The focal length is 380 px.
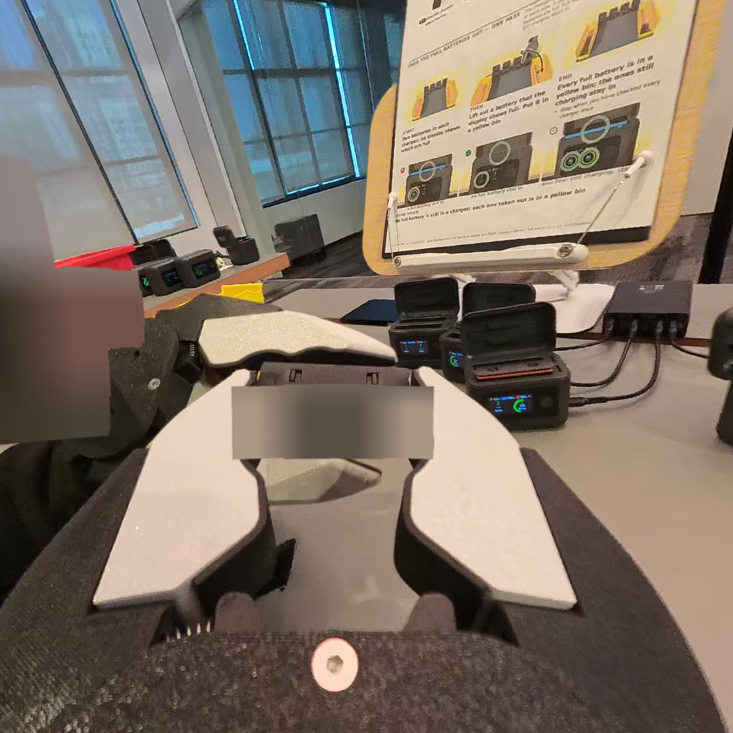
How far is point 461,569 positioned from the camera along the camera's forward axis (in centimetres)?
6.4

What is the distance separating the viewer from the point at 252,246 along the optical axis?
0.900m

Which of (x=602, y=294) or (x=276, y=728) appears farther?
(x=602, y=294)

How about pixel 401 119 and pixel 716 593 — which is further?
pixel 401 119

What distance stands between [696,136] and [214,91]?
4.705 metres

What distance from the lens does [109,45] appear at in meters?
3.467

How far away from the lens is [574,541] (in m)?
0.071

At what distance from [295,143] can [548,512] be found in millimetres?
5673

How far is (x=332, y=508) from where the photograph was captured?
28.7 cm

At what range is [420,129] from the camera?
50.2cm

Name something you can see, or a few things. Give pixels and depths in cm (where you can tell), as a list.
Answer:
- black power hub (648,304): 43.8 cm
- orange-edged battery (512,370): 31.6 cm
- black battery (331,375)
- instruction board (534,105): 42.4 cm

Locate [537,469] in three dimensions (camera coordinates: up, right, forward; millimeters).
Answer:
(-24, 37, 87)

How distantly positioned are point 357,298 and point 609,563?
74.9cm

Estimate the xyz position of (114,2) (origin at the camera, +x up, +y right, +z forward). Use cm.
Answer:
(316.2, -223.6, 344.4)

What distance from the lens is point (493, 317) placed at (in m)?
0.347

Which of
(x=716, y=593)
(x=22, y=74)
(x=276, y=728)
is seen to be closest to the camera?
(x=276, y=728)

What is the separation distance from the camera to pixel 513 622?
0.186ft

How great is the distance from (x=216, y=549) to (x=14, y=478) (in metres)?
0.238
